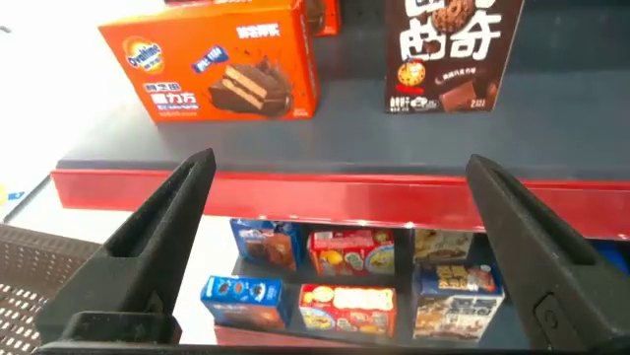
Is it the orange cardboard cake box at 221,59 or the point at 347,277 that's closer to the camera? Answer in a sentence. Between the orange cardboard cake box at 221,59 and the point at 347,277, the one more in the foreground is the orange cardboard cake box at 221,59.
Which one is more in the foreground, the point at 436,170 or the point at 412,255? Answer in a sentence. Of the point at 436,170 and the point at 412,255, nearest the camera position is the point at 436,170.
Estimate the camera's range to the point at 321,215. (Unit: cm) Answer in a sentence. The point at 321,215 sits 25.9 cm from the camera.
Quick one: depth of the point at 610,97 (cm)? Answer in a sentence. The camera sees the point at 610,97 at a depth of 26.7 cm.
